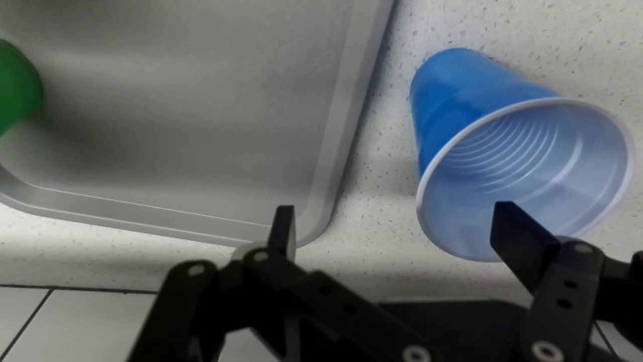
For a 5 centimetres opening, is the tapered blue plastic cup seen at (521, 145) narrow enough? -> No.
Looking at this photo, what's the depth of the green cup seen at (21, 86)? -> Approximately 24.6 centimetres.
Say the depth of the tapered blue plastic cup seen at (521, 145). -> Approximately 21.7 centimetres.
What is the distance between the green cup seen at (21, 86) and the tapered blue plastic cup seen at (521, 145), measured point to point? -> Approximately 32.4 centimetres.
